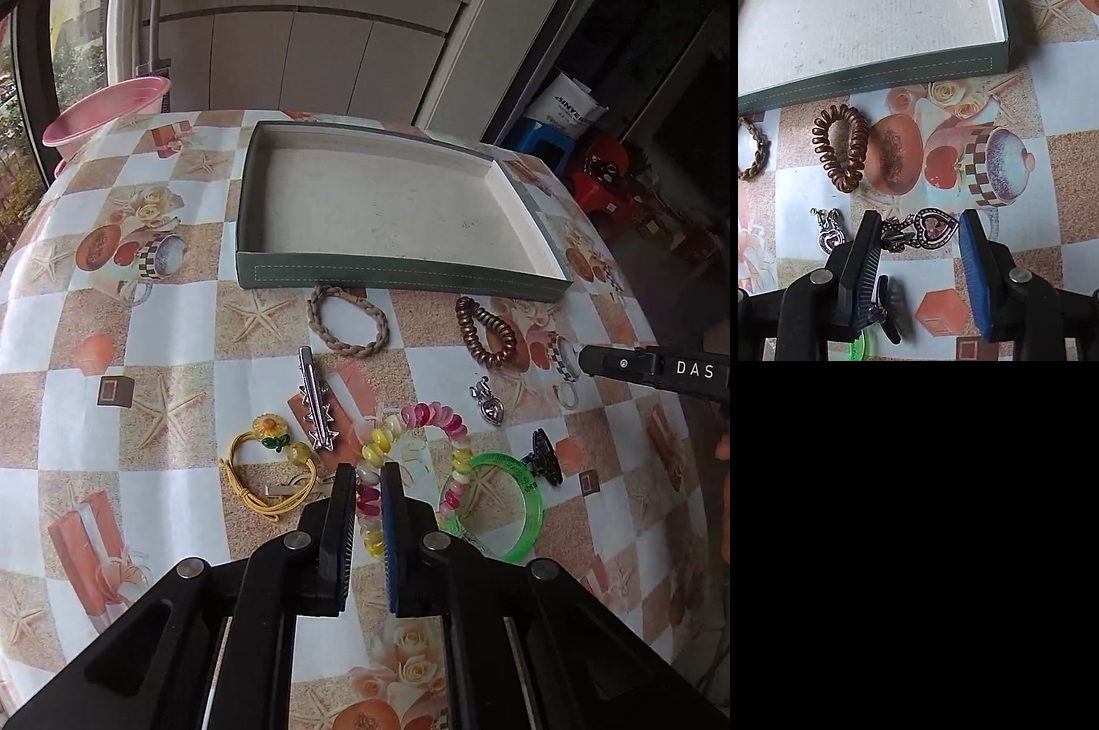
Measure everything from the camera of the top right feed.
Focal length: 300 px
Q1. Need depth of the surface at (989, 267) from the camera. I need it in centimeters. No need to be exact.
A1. 9 cm

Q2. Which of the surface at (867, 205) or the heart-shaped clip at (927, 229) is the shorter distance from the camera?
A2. the heart-shaped clip at (927, 229)

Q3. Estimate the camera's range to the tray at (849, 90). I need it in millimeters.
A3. 199 mm

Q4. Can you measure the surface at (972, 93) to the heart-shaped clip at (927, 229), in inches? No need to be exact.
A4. 4 in

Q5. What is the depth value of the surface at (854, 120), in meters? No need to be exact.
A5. 0.19 m

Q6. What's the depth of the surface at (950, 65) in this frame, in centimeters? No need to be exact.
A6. 17 cm

